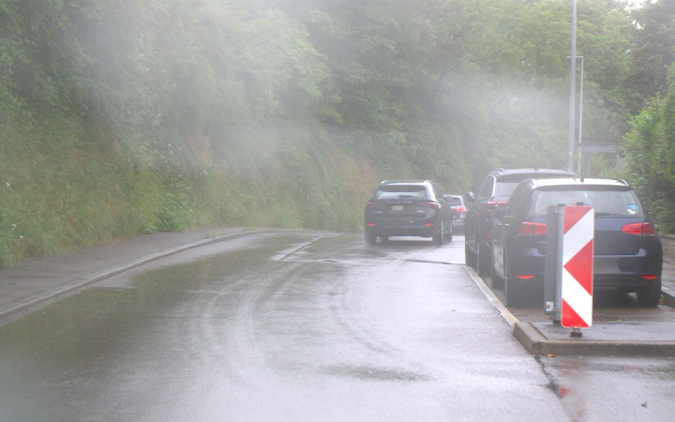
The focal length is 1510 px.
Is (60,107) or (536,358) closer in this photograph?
(536,358)

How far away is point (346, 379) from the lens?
36.6 feet

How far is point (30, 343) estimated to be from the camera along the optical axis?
23.7m

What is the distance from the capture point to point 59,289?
1760 centimetres

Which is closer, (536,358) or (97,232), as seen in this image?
(536,358)

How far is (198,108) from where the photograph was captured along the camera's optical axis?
44553 millimetres

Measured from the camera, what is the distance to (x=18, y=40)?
24183mm

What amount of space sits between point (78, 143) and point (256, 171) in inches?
947

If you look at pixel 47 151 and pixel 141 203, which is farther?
pixel 141 203

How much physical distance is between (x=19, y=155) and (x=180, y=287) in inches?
715

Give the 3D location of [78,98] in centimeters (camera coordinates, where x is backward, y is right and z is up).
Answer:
(-2803, -478, 206)

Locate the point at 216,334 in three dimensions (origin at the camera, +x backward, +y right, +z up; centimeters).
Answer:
(-1429, -114, -115)

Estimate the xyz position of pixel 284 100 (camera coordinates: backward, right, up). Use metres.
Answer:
(-55.35, -1.96, 4.01)

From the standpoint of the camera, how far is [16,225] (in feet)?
71.9

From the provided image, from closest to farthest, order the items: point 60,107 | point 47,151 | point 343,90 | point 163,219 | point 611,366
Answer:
point 611,366
point 47,151
point 60,107
point 163,219
point 343,90

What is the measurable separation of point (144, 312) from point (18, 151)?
943 cm

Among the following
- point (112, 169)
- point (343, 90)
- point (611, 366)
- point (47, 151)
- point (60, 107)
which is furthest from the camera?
point (343, 90)

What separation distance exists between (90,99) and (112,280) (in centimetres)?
990

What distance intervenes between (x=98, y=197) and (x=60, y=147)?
1721mm

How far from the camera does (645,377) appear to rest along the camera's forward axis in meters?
12.3

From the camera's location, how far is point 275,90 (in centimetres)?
5695

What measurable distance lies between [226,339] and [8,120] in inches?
453

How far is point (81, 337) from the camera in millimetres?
27921
